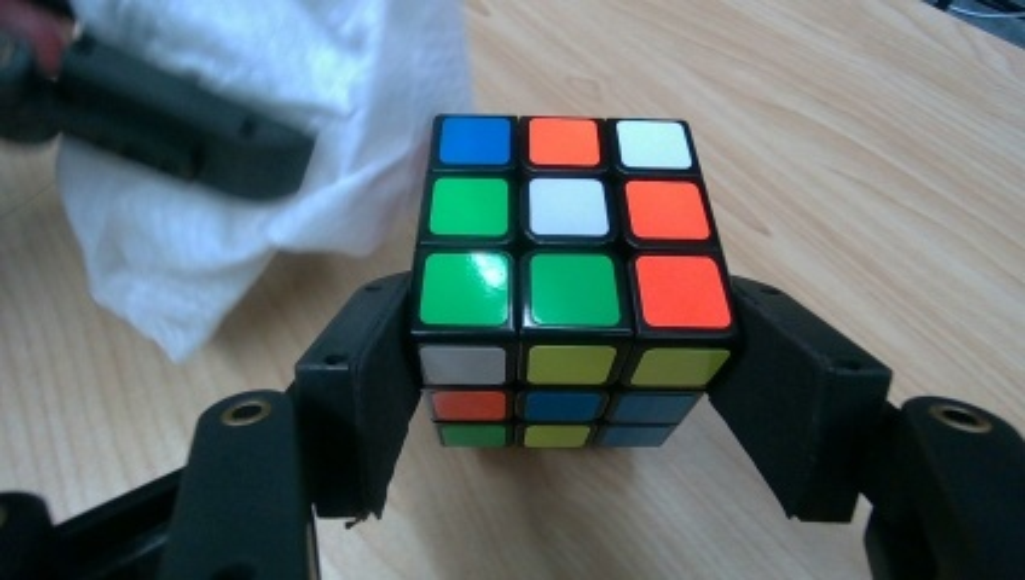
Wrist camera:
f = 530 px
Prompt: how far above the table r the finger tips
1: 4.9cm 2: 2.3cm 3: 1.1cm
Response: 1

